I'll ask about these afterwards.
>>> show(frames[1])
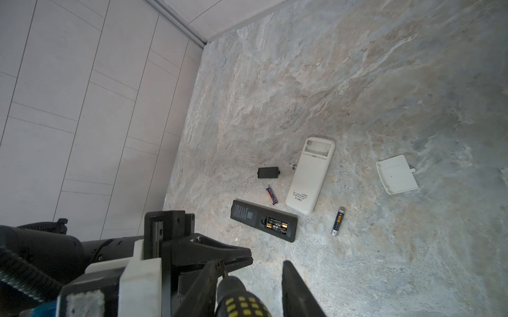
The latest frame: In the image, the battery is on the right.
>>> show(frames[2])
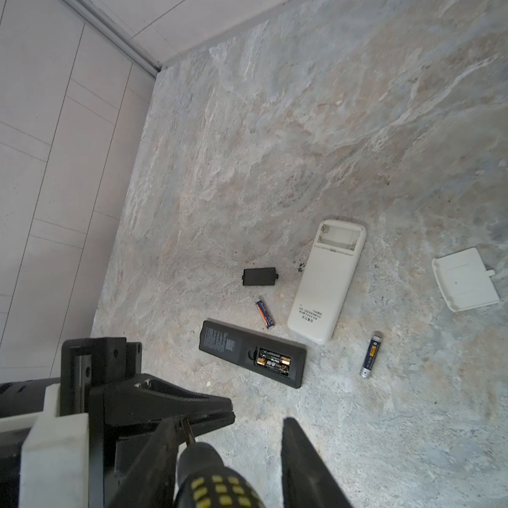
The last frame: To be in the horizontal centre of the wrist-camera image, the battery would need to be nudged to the left.
